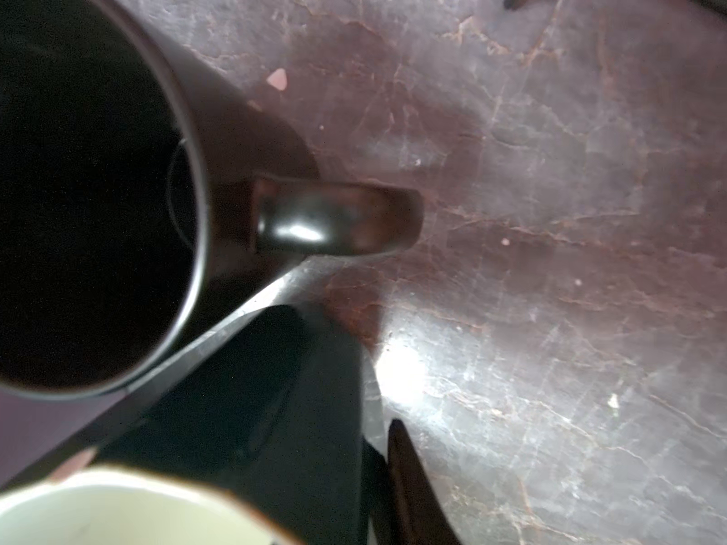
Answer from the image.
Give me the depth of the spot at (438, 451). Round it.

Around 0.17 m

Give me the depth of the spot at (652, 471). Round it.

Around 0.16 m

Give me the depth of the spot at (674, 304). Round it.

Around 0.14 m

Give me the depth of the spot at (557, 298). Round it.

Around 0.15 m

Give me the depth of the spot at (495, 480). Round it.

Around 0.17 m

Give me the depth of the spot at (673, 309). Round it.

Around 0.14 m

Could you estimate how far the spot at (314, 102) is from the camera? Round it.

Around 0.14 m

